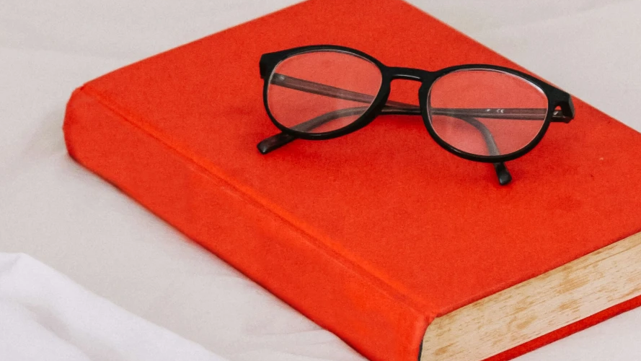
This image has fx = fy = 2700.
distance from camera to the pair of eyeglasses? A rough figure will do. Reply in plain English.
Relative to the camera, the pair of eyeglasses sits at a depth of 46 inches.
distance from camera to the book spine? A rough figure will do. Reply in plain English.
Relative to the camera, the book spine sits at a depth of 45 inches.
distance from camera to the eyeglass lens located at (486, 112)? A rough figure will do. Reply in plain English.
Relative to the camera, the eyeglass lens located at (486, 112) sits at a depth of 45 inches.
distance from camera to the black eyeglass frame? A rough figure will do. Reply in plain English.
Relative to the camera, the black eyeglass frame sits at a depth of 46 inches.
